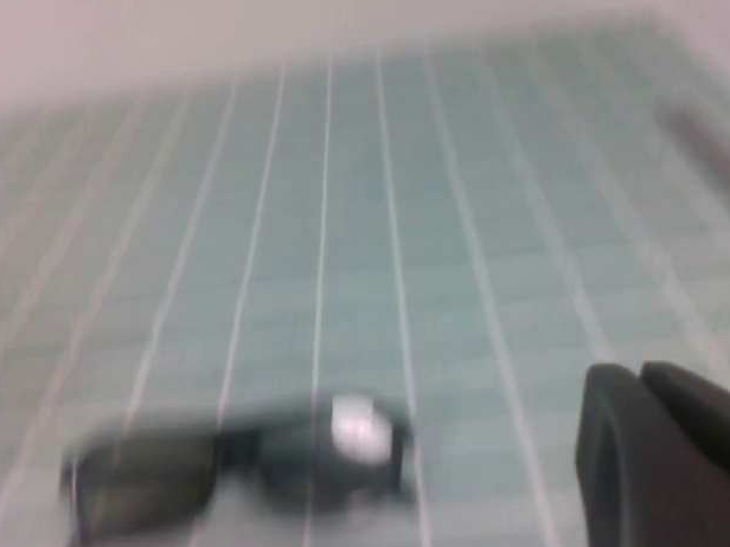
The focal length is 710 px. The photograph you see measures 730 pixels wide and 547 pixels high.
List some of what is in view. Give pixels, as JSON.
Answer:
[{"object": "glasses", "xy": [238, 458]}]

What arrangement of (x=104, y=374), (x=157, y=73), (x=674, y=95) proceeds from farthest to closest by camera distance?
1. (x=157, y=73)
2. (x=674, y=95)
3. (x=104, y=374)

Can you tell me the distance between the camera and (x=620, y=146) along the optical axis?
0.565 m

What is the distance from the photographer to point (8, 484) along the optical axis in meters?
0.344

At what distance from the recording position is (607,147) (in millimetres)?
565

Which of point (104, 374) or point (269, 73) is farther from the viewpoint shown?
point (269, 73)

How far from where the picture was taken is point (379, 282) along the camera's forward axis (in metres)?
0.450

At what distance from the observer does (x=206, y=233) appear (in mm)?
530

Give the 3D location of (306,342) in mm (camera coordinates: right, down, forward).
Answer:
(-34, 40, 408)

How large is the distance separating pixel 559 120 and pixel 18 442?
480 mm

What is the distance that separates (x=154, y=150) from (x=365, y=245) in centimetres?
29.1

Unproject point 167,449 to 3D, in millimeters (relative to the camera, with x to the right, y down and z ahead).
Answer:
(-94, 84, 340)

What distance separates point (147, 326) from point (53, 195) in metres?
0.244

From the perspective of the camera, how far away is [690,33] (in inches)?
28.25

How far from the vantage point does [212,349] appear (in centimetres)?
41.2

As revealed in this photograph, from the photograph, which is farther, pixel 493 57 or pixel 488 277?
pixel 493 57

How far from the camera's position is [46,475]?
0.347 meters

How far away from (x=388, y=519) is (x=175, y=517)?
9.4 cm
